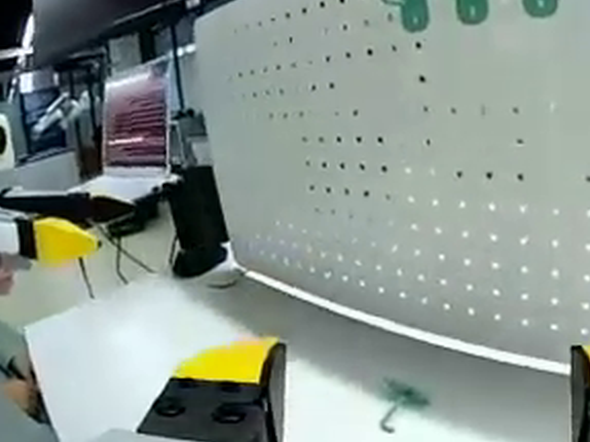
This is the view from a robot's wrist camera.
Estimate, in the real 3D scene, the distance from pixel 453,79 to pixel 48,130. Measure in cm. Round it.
492 cm
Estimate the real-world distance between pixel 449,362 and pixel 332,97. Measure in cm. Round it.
27 cm
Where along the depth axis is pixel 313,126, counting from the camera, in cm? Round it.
43 cm
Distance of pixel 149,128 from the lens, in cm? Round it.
88 cm
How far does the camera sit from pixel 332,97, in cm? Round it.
40 cm
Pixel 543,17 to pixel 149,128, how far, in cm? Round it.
81 cm
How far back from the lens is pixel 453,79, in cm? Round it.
29 cm
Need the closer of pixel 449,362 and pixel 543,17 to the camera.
pixel 543,17
